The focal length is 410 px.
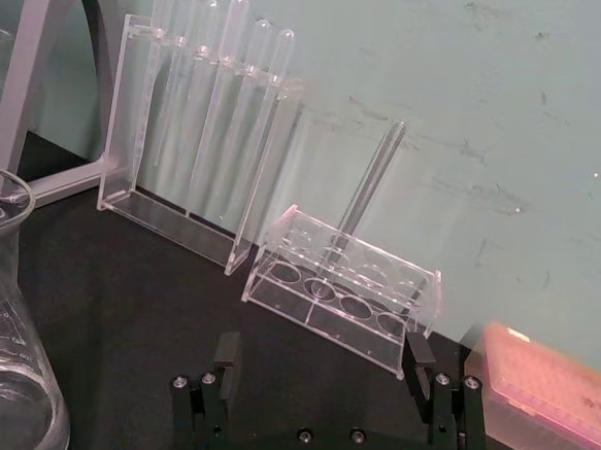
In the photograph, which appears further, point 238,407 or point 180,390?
point 238,407

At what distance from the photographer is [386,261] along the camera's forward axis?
16.01 inches

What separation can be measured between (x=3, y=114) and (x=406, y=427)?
397mm

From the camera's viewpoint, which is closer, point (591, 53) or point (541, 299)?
point (591, 53)

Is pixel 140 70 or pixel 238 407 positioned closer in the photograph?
pixel 238 407

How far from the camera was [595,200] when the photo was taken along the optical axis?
0.332 meters

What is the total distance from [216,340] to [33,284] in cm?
14.0

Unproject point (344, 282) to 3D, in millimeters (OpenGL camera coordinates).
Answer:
(46, -59, -419)

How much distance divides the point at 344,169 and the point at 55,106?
0.354 meters

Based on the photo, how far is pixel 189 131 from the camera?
0.421 m

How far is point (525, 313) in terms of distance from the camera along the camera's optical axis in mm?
385

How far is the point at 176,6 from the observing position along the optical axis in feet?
1.097

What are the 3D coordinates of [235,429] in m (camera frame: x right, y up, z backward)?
(-0.041, -0.130, -0.259)

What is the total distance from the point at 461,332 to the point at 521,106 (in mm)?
224

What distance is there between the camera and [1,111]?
31.8 cm

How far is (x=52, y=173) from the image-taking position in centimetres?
43.2

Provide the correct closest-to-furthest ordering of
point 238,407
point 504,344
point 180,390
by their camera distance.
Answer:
point 180,390 → point 238,407 → point 504,344

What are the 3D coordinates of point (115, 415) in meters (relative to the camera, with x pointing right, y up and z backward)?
(-0.108, -0.112, -0.238)

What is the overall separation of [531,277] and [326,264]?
7.56 inches

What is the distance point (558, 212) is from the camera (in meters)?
0.345

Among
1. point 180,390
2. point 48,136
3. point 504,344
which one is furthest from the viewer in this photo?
point 48,136

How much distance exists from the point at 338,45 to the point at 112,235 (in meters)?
0.268

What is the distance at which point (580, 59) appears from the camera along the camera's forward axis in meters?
0.301
